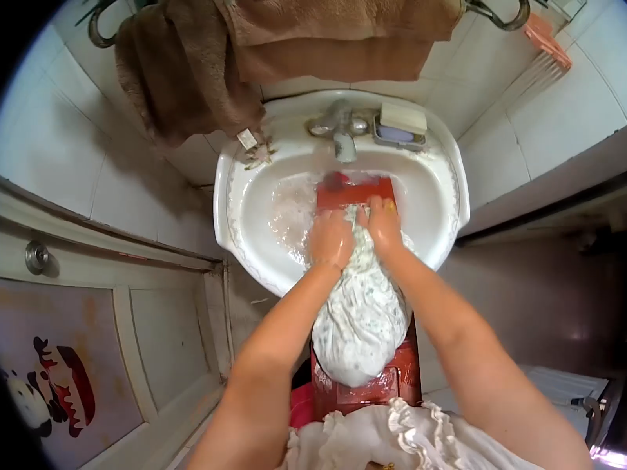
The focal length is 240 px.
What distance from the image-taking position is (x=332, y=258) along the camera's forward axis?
0.413 m

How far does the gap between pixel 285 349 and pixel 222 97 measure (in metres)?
0.386

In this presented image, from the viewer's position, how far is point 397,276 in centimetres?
38.2

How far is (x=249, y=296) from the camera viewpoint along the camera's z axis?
124.4 centimetres

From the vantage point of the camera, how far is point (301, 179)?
59.1 cm

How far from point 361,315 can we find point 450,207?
325 millimetres

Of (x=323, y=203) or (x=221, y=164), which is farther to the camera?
(x=323, y=203)

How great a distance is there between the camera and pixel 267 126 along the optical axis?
1.731 ft

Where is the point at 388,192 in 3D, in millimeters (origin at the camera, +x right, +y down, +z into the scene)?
(184, -108, 570)

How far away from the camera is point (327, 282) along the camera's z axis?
39.4 cm

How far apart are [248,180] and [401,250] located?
1.158 feet

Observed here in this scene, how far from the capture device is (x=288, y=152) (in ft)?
1.731

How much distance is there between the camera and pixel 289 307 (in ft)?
1.105

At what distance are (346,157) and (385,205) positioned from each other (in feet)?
0.401

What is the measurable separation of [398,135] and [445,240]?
0.262 metres

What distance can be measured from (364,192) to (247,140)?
29.9 centimetres

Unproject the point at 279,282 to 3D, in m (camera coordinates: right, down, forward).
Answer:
(-0.069, 0.094, 0.475)

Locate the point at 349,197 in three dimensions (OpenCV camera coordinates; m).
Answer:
(0.085, -0.088, 0.561)

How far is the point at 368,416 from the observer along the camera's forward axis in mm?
253
